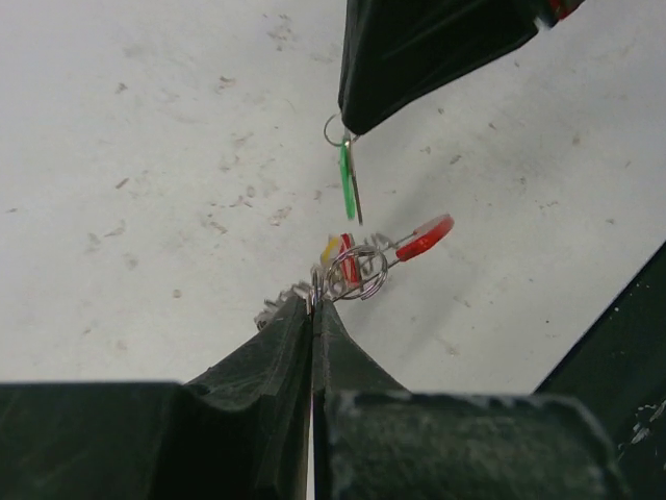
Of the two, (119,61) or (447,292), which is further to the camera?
(119,61)

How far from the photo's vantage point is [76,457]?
0.030 m

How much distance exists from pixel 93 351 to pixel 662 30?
53.0 centimetres

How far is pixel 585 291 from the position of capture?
33.0cm

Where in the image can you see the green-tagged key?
(347, 182)

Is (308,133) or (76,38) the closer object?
(308,133)

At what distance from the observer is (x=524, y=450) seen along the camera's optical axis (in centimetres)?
3.0

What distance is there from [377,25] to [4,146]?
1.273 ft

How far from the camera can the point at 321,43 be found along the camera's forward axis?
39.7cm

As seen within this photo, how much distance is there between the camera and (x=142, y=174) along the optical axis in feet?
1.242

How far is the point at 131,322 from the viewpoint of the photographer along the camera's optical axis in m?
0.349

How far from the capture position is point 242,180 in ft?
1.216

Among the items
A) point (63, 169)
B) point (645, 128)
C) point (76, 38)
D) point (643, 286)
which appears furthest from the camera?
point (76, 38)

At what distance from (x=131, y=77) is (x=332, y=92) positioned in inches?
7.20

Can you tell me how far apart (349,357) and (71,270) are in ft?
1.139

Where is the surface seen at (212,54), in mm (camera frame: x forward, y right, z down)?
(402, -108, -174)

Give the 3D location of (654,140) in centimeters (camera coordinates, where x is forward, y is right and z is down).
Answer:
(35.3, 25.2, -8.6)

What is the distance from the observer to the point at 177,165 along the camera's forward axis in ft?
1.241
